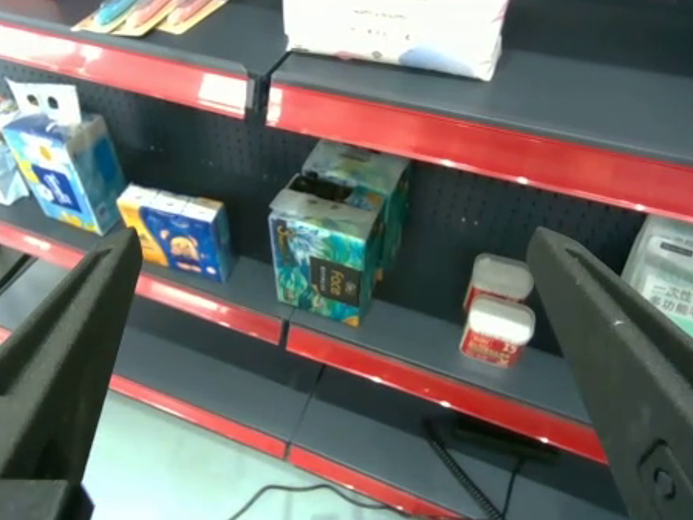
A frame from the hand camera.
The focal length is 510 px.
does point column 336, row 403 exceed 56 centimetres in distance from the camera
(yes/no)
Yes
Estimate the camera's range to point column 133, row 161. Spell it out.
Ninety-three centimetres
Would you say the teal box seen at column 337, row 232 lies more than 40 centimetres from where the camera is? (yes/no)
Yes
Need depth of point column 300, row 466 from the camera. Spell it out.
Ninety-nine centimetres
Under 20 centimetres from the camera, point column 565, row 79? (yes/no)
No
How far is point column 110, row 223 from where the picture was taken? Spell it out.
Eighty-one centimetres
